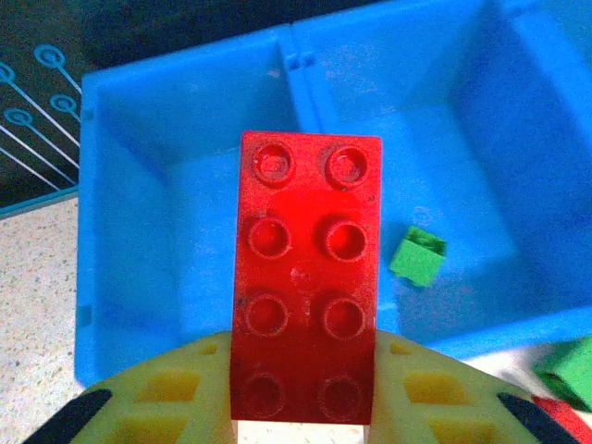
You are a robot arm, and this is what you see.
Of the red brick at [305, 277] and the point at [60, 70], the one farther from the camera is the point at [60, 70].
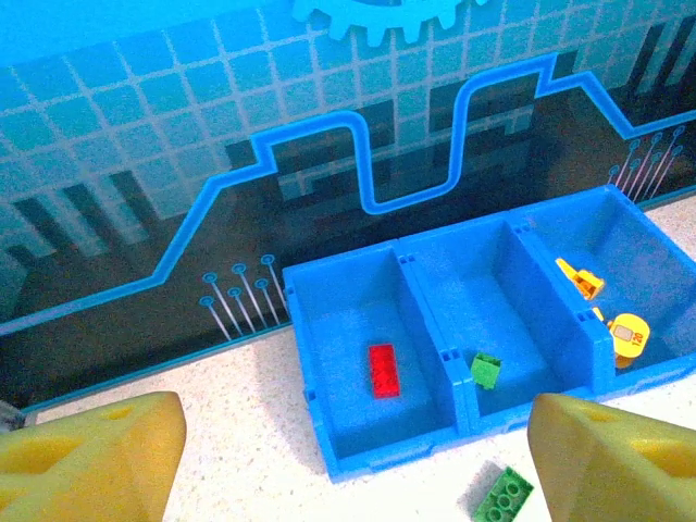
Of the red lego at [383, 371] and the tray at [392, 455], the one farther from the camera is the red lego.
